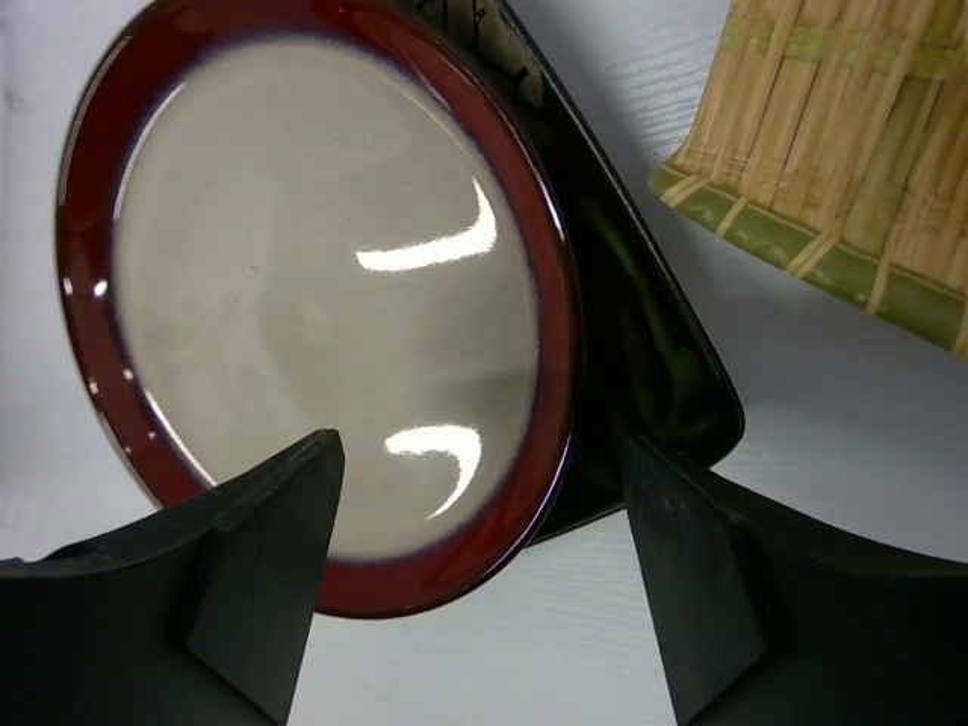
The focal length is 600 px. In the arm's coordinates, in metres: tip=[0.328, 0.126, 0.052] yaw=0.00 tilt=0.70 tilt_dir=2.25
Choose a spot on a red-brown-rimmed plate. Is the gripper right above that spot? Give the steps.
Red-brown-rimmed plate: at (318, 288)
Where the gripper would land: (516, 413)
Error right in the picture ≈ -0.070 m
Error up in the picture ≈ 0.029 m
Picture right, in the arm's axes = (cos(yaw), sin(yaw)) = (cos(0.00), sin(0.00)) = (1.000, 0.000)
Picture up, in the arm's axes = (-sin(yaw), cos(yaw)) = (0.000, 1.000)
Move = error right * picture right + error up * picture up = -0.070 * (1.000, 0.000) + 0.029 * (0.000, 1.000) = (-0.070, 0.029) m
New position = tip + move = (0.328, 0.126) + (-0.070, 0.029) = (0.258, 0.155) m
Distance to move = sqrt((-0.070)^2 + 0.029^2) = 0.076 m
Lined up (within 0.02 m)? 0.076 >= 0.02, so no
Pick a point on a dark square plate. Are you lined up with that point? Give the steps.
Dark square plate: at (643, 356)
Where the gripper would land: (516, 413)
Error right in the picture ≈ 0.032 m
Error up in the picture ≈ 0.020 m
Picture right, in the arm's axes = (cos(yaw), sin(yaw)) = (cos(0.00), sin(0.00)) = (1.000, 0.000)
Picture up, in the arm's axes = (-sin(yaw), cos(yaw)) = (0.000, 1.000)
Move = error right * picture right + error up * picture up = 0.032 * (1.000, 0.000) + 0.020 * (0.000, 1.000) = (0.032, 0.020) m
New position = tip + move = (0.328, 0.126) + (0.032, 0.020) = (0.360, 0.146) m
Distance to move = sqrt(0.032^2 + 0.020^2) = 0.038 m
Lined up (within 0.02 m)? 0.038 >= 0.02, so no
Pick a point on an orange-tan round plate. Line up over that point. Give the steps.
Orange-tan round plate: at (325, 333)
Where the gripper would land: (516, 413)
Error right in the picture ≈ -0.068 m
Error up in the picture ≈ 0.014 m
Picture right, in the arm's axes = (cos(yaw), sin(yaw)) = (cos(0.00), sin(0.00)) = (1.000, 0.000)
Picture up, in the arm's axes = (-sin(yaw), cos(yaw)) = (0.000, 1.000)
Move = error right * picture right + error up * picture up = -0.068 * (1.000, 0.000) + 0.014 * (0.000, 1.000) = (-0.068, 0.014) m
New position = tip + move = (0.328, 0.126) + (-0.068, 0.014) = (0.260, 0.140) m
Distance to move = sqrt((-0.068)^2 + 0.014^2) = 0.069 m
Already lined up (within 0.02 m)? 0.069 >= 0.02, so no
